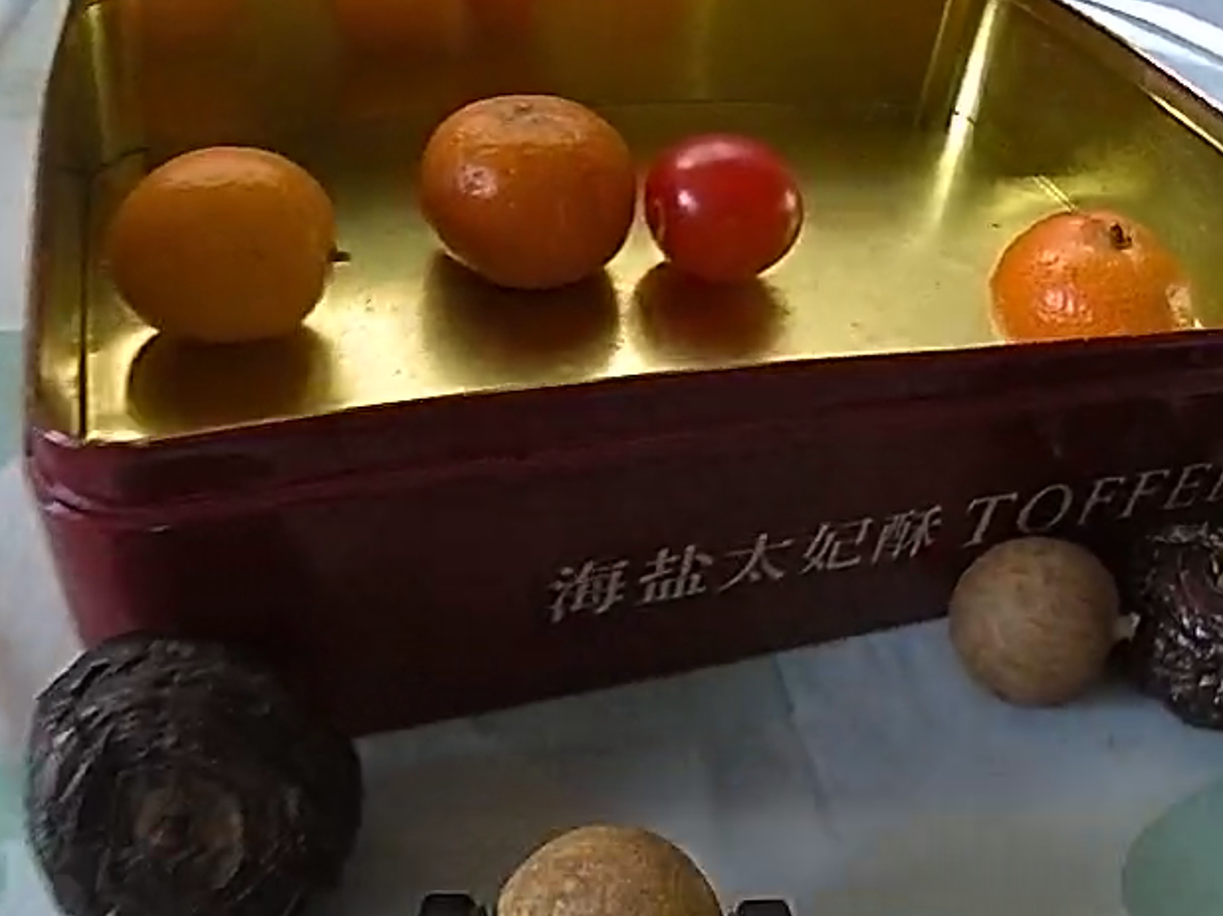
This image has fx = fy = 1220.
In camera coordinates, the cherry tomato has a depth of 22 cm.
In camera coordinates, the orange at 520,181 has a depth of 21 cm.
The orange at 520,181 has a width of 4 cm.
